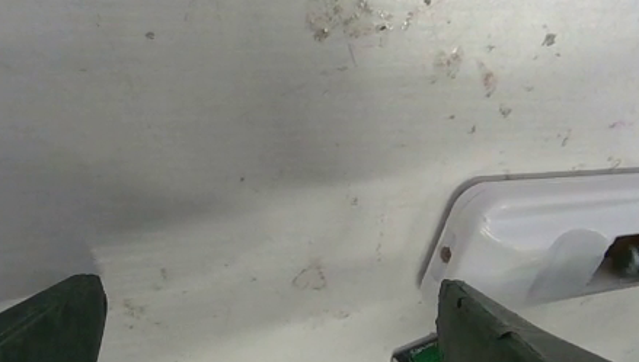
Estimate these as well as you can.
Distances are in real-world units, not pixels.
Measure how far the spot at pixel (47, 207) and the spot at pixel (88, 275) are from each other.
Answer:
0.7 inches
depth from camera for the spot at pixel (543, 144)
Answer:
8.0 inches
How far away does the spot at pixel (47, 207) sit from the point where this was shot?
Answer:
5.4 inches
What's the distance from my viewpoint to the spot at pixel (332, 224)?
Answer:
7.1 inches
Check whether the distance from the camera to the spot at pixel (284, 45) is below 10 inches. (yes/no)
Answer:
yes
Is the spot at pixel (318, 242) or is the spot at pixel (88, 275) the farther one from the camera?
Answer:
the spot at pixel (318, 242)
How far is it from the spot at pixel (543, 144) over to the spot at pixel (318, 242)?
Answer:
3.1 inches
